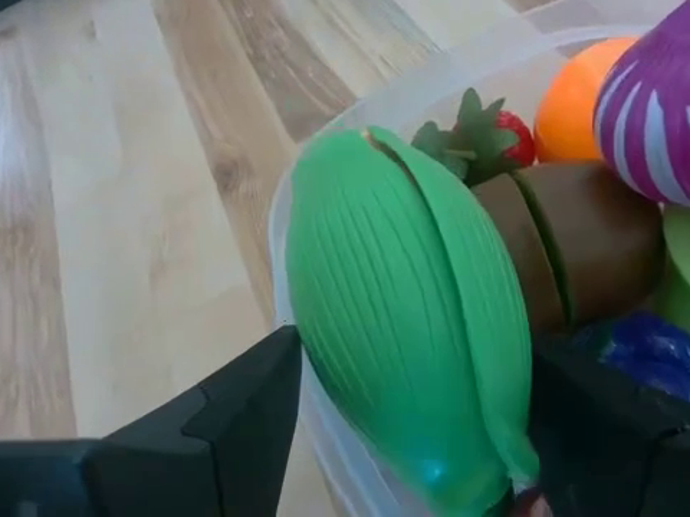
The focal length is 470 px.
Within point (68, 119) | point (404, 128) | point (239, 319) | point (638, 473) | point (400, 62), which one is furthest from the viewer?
point (68, 119)

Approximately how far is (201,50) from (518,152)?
0.709 ft

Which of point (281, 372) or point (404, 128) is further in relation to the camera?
point (404, 128)

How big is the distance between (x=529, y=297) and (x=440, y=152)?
0.203 feet

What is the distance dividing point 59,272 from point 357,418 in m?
0.199

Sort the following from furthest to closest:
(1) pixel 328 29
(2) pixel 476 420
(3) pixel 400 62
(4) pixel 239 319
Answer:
(1) pixel 328 29 → (3) pixel 400 62 → (4) pixel 239 319 → (2) pixel 476 420

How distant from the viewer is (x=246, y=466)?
0.227ft

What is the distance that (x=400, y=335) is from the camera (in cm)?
8.5

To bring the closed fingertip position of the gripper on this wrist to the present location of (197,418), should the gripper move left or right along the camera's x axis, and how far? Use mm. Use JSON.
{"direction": "left", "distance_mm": 33}

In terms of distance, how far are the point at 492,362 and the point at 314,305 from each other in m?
0.037

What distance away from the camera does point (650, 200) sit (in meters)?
0.116

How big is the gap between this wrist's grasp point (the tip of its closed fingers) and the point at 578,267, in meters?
0.048

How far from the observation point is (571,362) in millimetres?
80

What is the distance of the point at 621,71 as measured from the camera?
0.107m

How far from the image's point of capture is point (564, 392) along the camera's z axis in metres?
0.077

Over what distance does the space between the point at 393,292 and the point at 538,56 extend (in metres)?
0.185

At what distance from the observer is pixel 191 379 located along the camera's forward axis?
18.5 centimetres

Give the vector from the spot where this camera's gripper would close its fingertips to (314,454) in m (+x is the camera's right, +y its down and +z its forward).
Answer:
(-0.024, 0.048, 0.051)

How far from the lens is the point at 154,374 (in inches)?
7.49

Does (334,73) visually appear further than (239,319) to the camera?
Yes

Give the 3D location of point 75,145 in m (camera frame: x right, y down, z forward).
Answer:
(-0.158, -0.066, 0.275)

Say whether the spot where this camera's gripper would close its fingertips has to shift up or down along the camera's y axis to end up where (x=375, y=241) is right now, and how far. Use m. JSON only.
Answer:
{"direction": "up", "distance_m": 0.022}

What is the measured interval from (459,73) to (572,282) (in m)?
0.146

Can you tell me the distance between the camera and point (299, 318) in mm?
101

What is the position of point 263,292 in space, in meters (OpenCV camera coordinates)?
(-0.034, 0.014, 0.195)

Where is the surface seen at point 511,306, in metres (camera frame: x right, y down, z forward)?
(0.030, 0.009, 0.084)
